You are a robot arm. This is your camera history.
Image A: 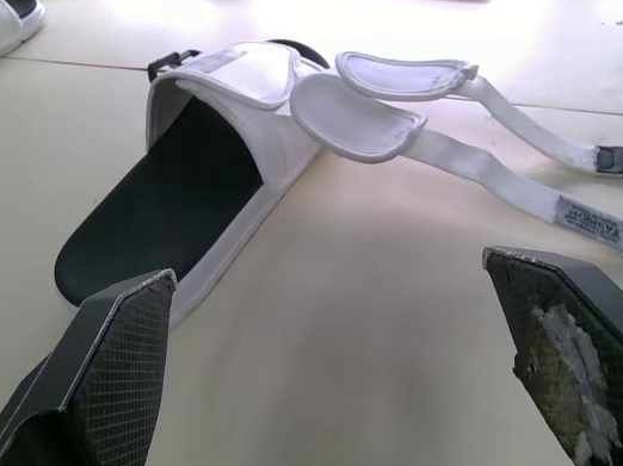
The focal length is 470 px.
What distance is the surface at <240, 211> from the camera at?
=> 0.225 m
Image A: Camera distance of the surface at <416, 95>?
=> 0.191 m
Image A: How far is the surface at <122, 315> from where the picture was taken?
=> 0.074 m
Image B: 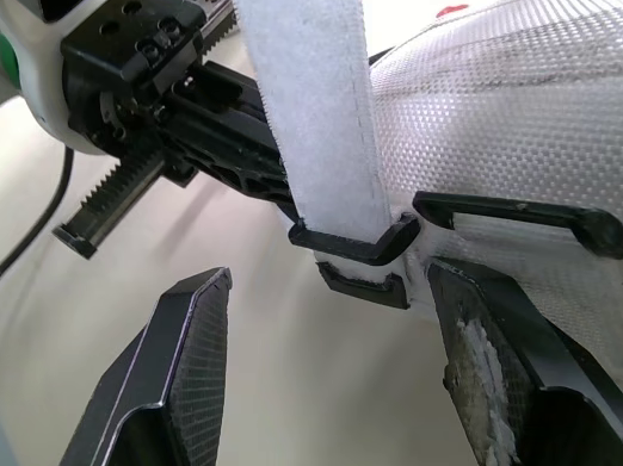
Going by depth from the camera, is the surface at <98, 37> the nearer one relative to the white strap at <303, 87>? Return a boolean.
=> False
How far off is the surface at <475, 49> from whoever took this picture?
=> 0.090 m
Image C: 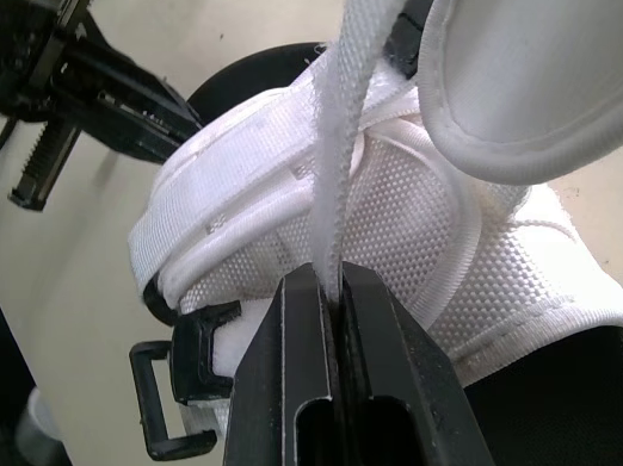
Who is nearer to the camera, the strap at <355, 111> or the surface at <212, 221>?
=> The strap at <355, 111>
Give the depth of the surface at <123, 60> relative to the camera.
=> 0.163 m
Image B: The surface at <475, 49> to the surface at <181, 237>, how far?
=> 0.139 m
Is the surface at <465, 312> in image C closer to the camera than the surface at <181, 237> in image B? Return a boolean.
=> True
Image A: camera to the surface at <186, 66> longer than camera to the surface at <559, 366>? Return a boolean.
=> True
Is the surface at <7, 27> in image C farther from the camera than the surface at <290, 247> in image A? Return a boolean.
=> False
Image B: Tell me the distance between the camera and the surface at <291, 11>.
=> 0.073 m
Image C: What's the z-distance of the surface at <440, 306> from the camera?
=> 0.095 m
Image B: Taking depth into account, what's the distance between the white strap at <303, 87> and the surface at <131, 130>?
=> 0.087 m
